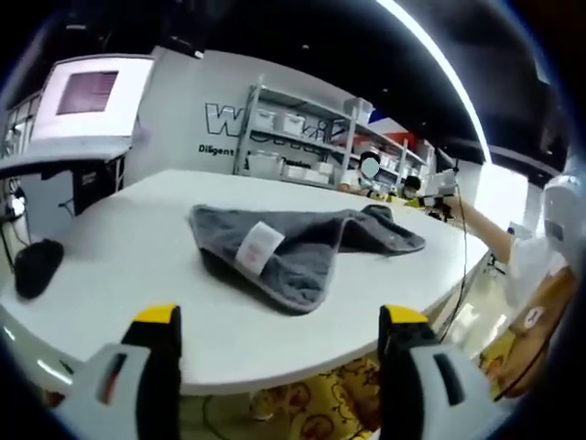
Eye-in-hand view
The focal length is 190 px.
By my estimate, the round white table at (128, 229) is twenty-four centimetres from the camera.
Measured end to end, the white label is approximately five centimetres.
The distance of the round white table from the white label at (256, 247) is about twenty-four centimetres.
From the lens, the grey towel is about thirty-one centimetres away.
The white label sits seventeen centimetres from the camera.
